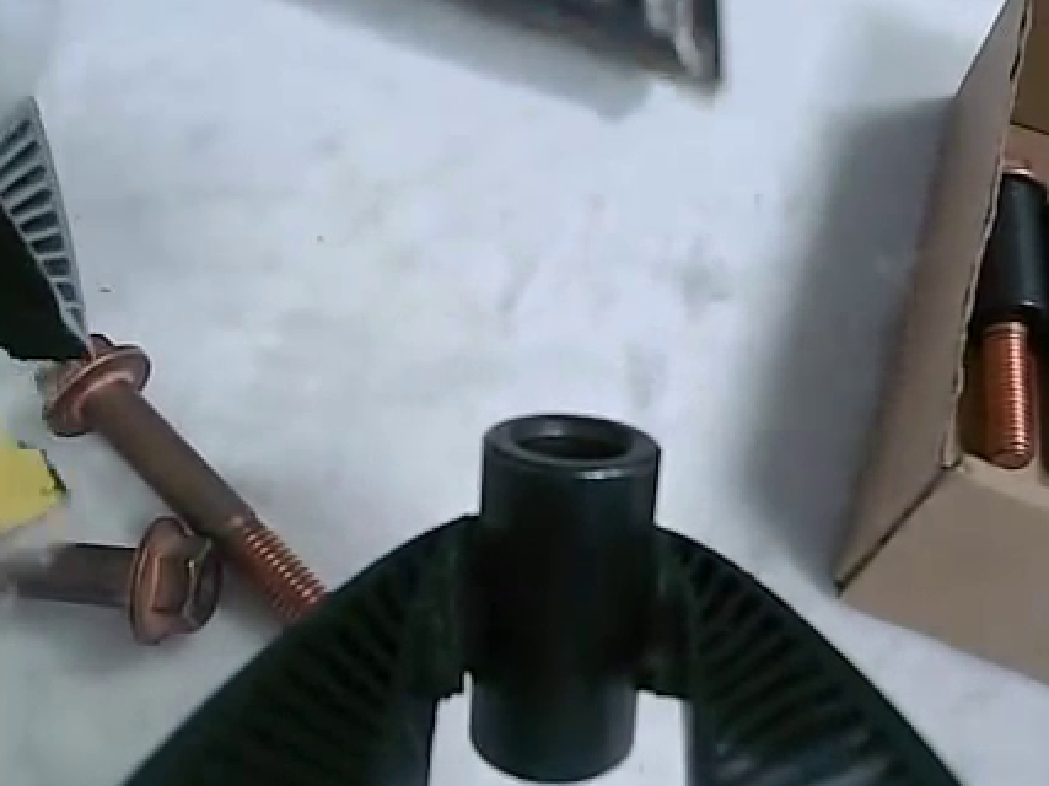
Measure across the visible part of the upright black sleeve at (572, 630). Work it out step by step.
Actual size ≈ 4.3 cm
Edge pixels: (572, 416), (572, 782)
Apparent size = 782 - 416 = 366 px
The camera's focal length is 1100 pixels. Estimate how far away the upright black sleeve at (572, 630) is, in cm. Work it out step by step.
Distance = focal length * actual size / apparent size = 1100 * 4.3 / 366 = 12.9 cm
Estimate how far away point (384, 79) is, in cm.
26.0
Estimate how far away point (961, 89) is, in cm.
26.9
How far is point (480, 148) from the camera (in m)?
0.252
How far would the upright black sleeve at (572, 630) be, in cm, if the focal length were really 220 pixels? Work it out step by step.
Distance = focal length * actual size / apparent size = 220 * 4.3 / 366 = 2.6 cm
